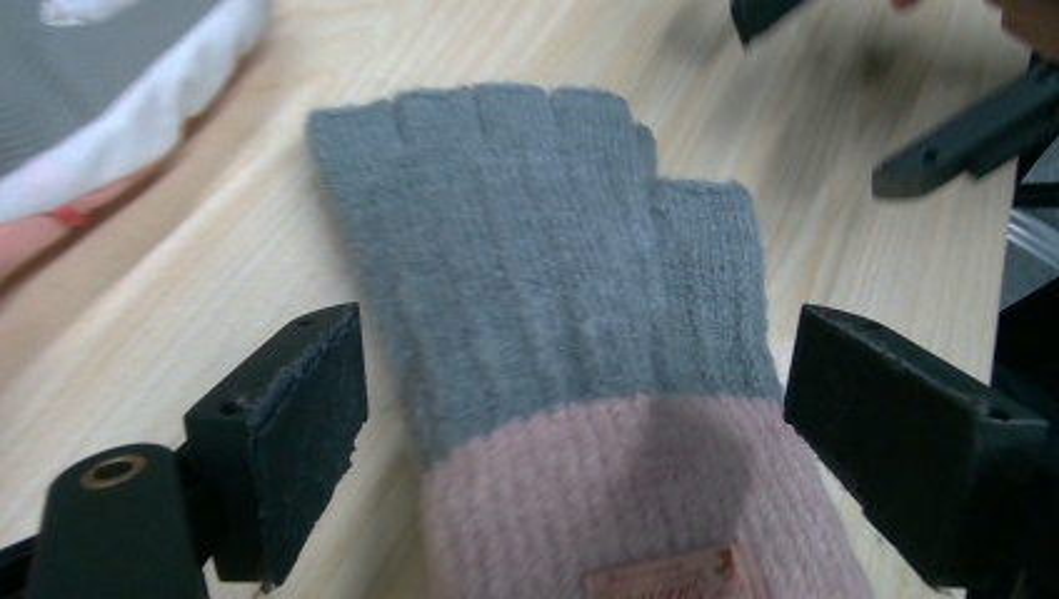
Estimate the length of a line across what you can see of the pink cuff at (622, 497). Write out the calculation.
True size: about 7.3 cm
Edge pixels: (425, 497), (827, 497)
Size in pixels = 827 - 425 = 402 px
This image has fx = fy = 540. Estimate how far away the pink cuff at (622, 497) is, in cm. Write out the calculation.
Depth = focal length * true size / size in pixels = 540 * 7.3 / 402 = 9.8 cm
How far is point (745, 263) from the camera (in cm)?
13.7
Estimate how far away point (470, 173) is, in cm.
14.5
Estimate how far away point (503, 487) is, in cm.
10.7
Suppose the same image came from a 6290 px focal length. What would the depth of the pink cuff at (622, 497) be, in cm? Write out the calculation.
Depth = focal length * true size / size in pixels = 6290 * 7.3 / 402 = 114.2 cm
